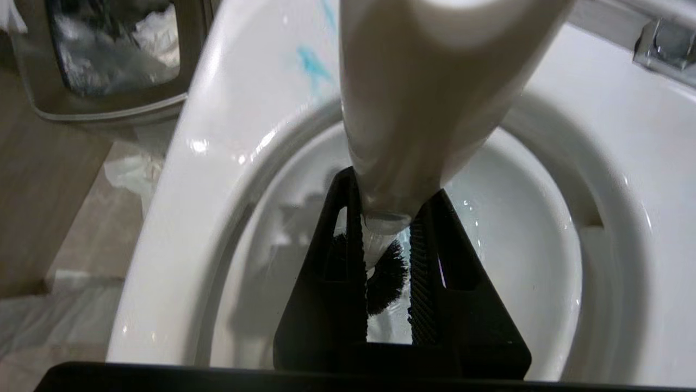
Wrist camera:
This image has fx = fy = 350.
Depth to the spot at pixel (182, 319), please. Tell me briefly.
8.1 in.
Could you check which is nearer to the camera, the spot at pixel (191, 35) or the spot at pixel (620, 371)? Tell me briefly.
The nearer one is the spot at pixel (620, 371).
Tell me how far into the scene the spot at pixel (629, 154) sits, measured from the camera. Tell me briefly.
8.6 in.
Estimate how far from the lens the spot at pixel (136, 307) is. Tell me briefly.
About 8.1 in from the camera.
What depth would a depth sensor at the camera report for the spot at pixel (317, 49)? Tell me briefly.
About 8.5 in.
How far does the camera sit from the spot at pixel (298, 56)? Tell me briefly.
I'd say 8.4 in.
